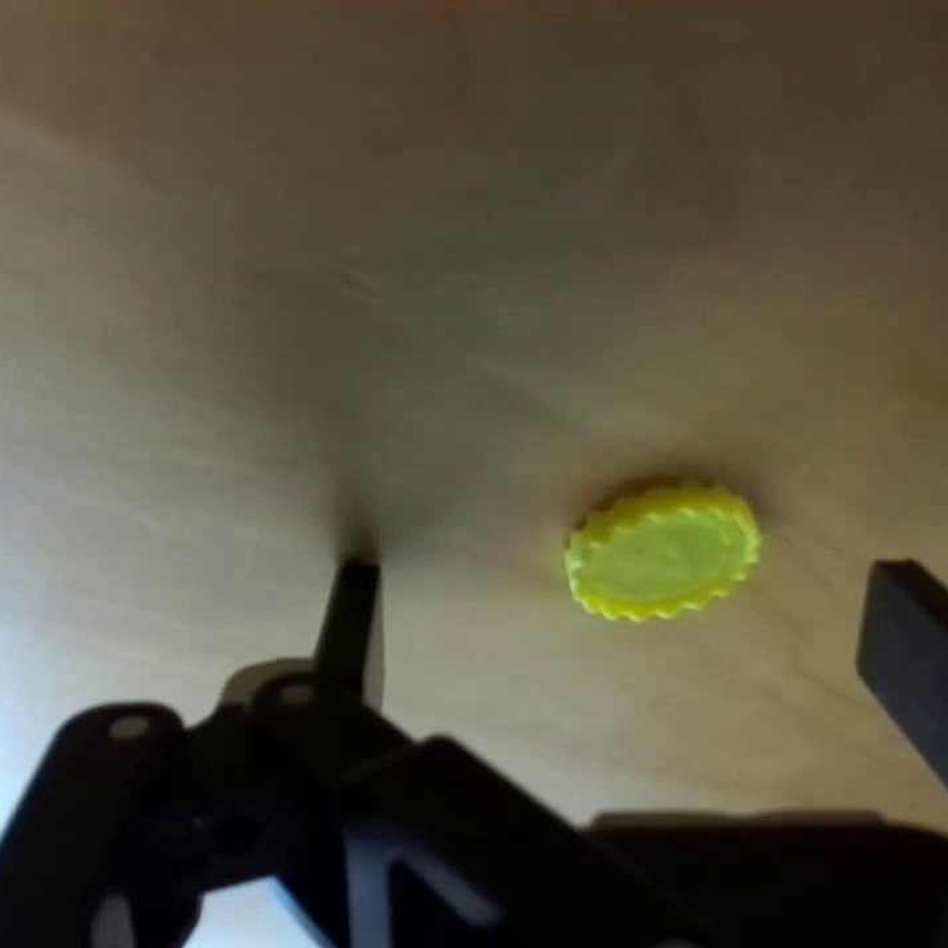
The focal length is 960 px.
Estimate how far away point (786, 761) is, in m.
0.25
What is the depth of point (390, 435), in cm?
13.2
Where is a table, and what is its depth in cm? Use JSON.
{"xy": [62, 395], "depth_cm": 11.8}
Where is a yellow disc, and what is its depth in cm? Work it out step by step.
Pixel: (664, 553)
Endpoints: (565, 571), (758, 527)
Apparent size = sqrt((758 - 565)^2 + (571 - 527)^2) = 198 px
Physical size ≈ 3.1 cm
Distance from the camera = focal length * physical size / apparent size = 960 * 3.1 / 198 = 15.0 cm
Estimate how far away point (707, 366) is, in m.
0.13
